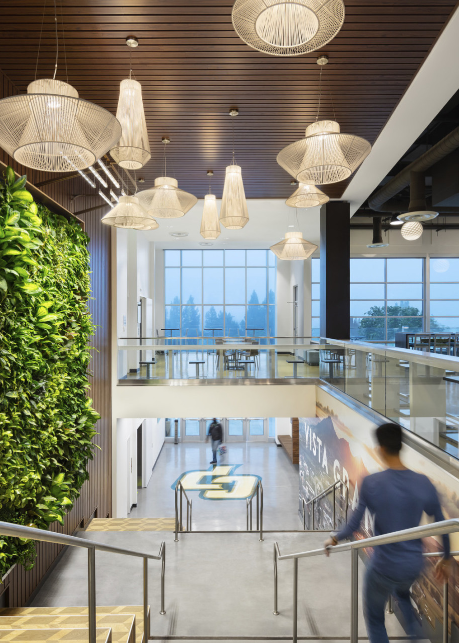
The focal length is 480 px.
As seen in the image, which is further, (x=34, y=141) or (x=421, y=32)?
(x=421, y=32)

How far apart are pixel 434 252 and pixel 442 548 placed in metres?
14.6

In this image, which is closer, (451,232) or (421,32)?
(421,32)

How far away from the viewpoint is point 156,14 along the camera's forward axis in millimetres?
3977

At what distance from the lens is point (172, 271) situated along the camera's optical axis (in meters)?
20.1

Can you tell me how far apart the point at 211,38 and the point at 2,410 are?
374 centimetres

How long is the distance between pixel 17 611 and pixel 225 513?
893 centimetres

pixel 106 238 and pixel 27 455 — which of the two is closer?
pixel 27 455

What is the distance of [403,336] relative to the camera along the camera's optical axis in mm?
10570

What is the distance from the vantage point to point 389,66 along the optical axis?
491cm

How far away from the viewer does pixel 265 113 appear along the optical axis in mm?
5902

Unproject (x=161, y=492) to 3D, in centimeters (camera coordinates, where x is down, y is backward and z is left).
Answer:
(500, -1402, 200)

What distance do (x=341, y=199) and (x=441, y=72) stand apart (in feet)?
14.2

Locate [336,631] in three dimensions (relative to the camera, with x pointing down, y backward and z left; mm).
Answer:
(3112, -4850, -1072)

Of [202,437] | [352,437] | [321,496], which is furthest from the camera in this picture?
[202,437]

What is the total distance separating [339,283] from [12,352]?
22.2 feet

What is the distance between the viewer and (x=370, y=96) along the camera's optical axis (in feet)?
18.1

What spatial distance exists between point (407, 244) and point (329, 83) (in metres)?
11.5

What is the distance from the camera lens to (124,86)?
363cm

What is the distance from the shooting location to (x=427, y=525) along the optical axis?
1.73 metres

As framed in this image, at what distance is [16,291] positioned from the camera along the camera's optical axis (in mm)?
4215

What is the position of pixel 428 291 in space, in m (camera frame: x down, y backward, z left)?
(-0.97, -16.12, -6.56)

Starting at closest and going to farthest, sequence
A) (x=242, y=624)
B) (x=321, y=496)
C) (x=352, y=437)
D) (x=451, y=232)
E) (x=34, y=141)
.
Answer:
(x=34, y=141) → (x=242, y=624) → (x=352, y=437) → (x=321, y=496) → (x=451, y=232)
